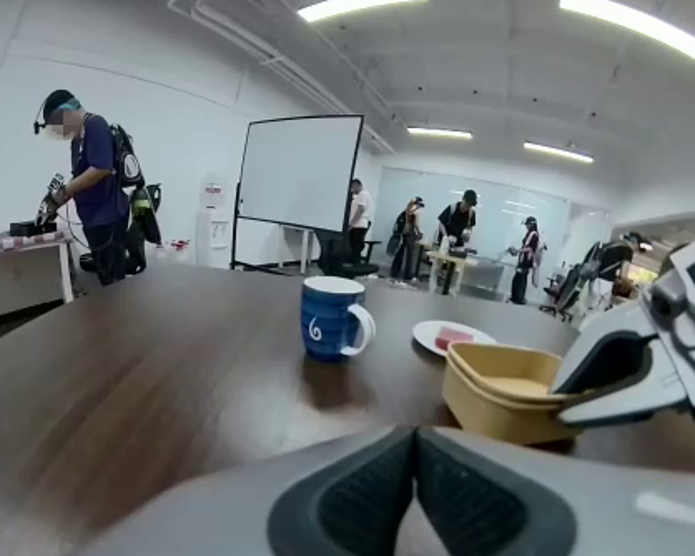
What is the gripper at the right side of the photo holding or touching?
a yellowish-tan container
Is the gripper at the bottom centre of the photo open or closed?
The gripper is closed, with its two dark fingertips together.
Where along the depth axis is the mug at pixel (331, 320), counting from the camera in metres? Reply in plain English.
About 0.29 metres from the camera.
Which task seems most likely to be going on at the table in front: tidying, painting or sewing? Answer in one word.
tidying
